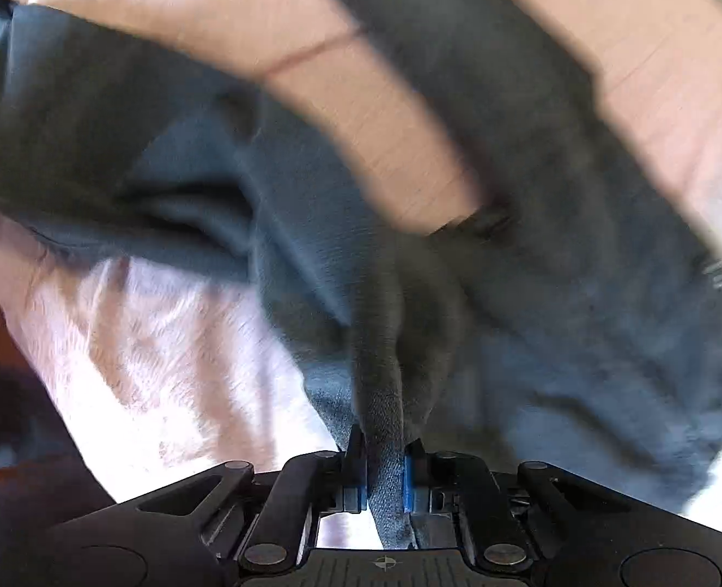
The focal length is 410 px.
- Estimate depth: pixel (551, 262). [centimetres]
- 20.8 cm.
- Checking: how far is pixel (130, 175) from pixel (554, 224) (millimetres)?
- 234 mm.
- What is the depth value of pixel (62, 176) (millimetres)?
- 175 mm.
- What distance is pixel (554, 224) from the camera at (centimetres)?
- 21.0 cm.
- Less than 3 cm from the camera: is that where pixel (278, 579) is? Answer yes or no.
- No.
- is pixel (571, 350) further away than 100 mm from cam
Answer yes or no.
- Yes.
